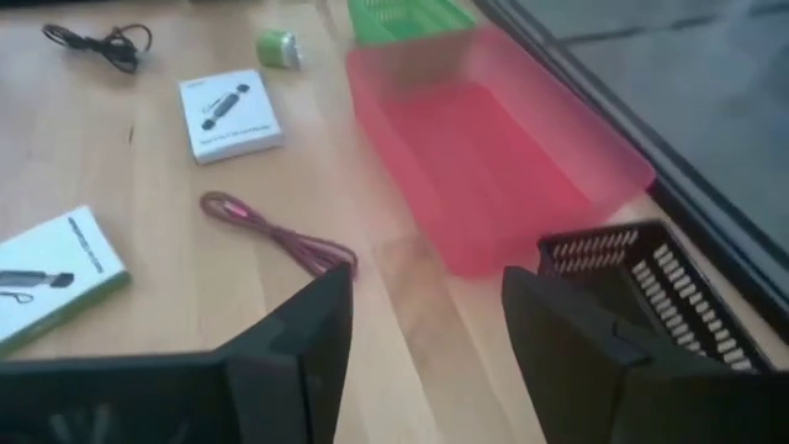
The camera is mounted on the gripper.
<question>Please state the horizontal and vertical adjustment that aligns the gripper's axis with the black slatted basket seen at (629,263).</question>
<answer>It's 18.9 cm to the right and 9.7 cm down.</answer>
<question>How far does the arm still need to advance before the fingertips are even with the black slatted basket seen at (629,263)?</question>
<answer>About 20.8 cm along the axis.</answer>
